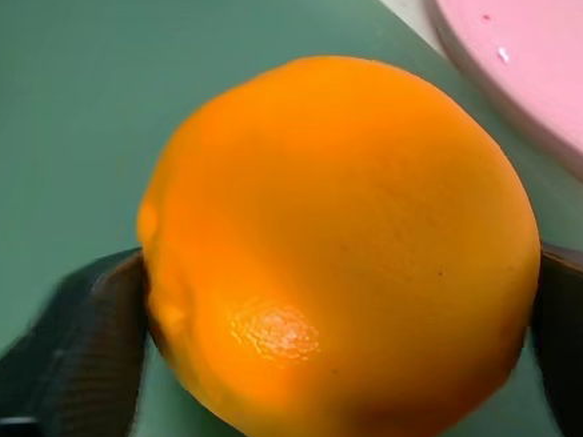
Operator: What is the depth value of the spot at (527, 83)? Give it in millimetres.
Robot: 172 mm
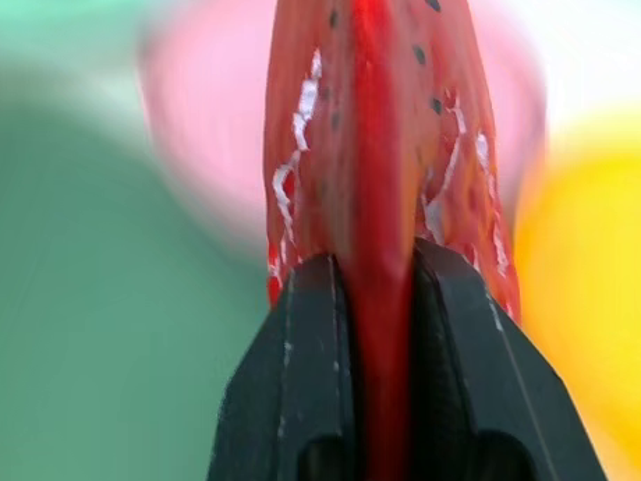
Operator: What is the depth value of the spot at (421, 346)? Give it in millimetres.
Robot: 70 mm
